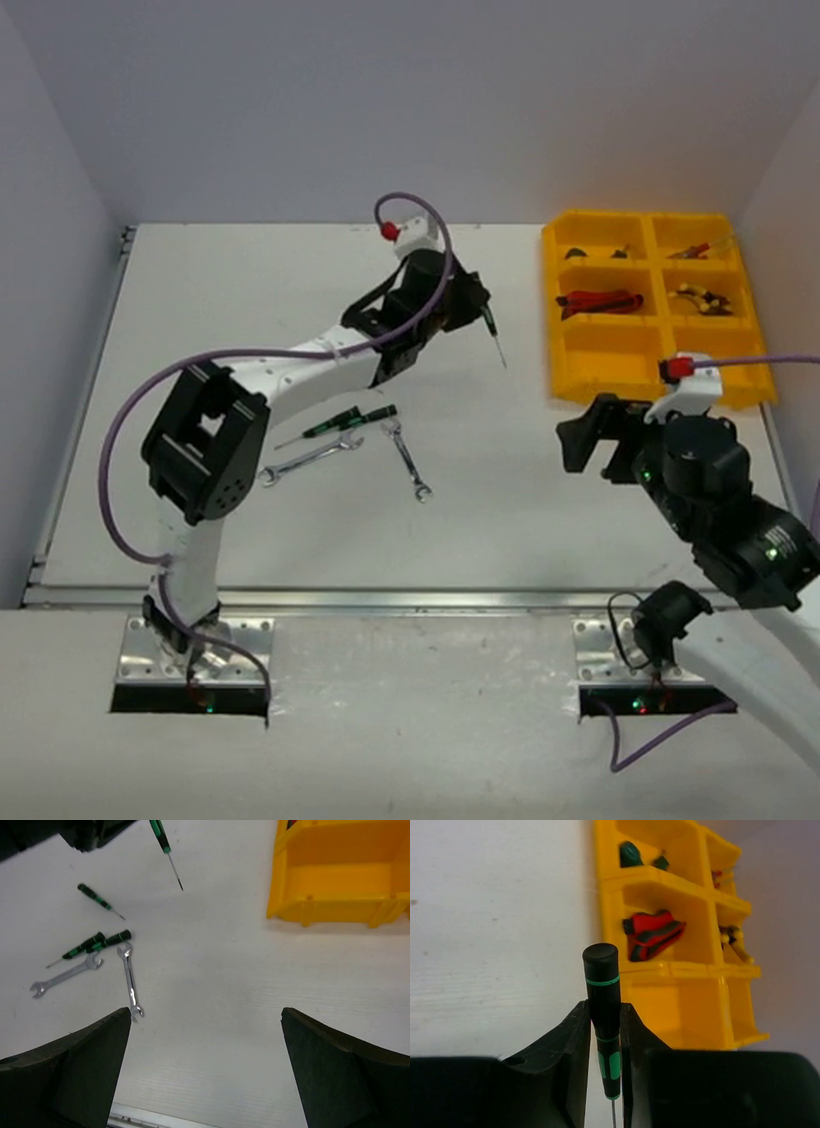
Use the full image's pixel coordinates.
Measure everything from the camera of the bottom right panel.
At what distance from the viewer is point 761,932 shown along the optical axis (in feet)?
1.853

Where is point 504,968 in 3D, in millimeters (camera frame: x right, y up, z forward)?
(-115, 5, 292)

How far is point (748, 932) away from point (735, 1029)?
207mm

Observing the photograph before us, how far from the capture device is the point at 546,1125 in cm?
6.2

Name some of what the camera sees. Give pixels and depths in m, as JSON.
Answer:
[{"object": "yellow tray", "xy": [671, 1006], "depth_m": 0.456}, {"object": "green-banded screwdriver", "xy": [602, 974], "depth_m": 0.127}]

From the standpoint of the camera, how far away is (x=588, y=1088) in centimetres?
33.4

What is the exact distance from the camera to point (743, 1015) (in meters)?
0.547

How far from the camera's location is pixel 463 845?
11.22 inches

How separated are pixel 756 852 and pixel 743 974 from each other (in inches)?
10.97

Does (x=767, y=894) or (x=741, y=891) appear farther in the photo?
(x=741, y=891)

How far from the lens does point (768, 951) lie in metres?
0.554

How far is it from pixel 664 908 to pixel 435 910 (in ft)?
0.965

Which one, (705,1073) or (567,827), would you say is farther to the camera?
(567,827)

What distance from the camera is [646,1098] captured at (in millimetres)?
35

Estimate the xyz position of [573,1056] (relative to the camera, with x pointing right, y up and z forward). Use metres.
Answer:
(-0.012, -0.024, 0.081)

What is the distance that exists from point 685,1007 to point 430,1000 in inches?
13.84

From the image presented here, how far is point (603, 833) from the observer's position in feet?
1.241

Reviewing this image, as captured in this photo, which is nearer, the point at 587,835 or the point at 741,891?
the point at 587,835
